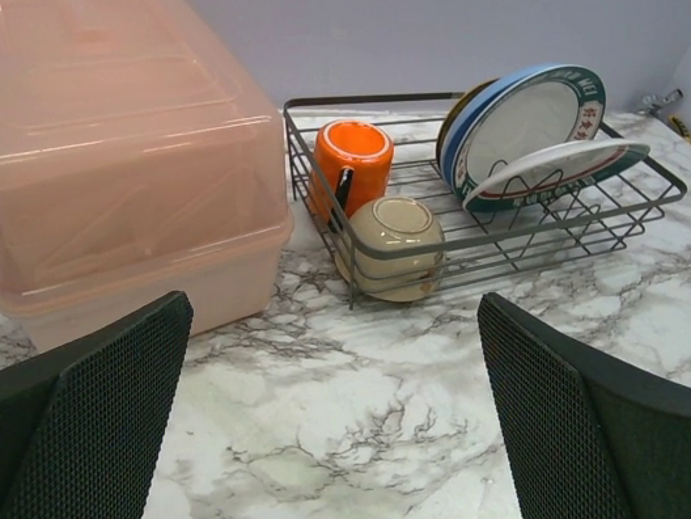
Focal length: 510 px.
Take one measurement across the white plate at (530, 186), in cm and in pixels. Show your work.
Physical span ≈ 18.9 cm
Edges: (463, 206), (636, 141)
Apparent span = √((636 − 463)² + (206 − 141)²) = 185 px
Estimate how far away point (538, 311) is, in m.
0.55
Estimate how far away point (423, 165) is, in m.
0.72
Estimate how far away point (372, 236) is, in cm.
47.2
